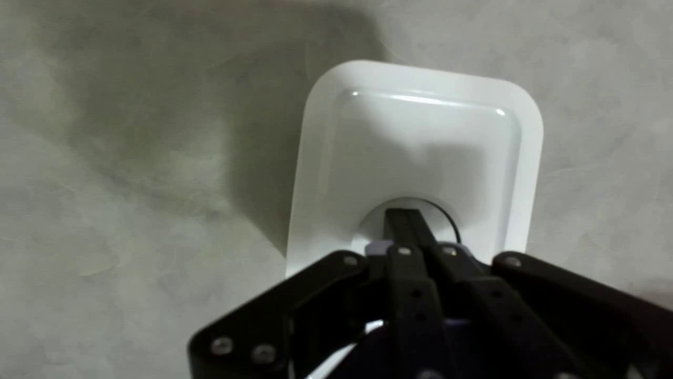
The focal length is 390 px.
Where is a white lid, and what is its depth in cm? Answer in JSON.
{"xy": [410, 132], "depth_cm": 16.3}
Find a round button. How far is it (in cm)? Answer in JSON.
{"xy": [375, 227], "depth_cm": 17.2}
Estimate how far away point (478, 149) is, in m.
0.164
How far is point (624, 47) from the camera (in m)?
0.332
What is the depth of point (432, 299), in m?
0.095
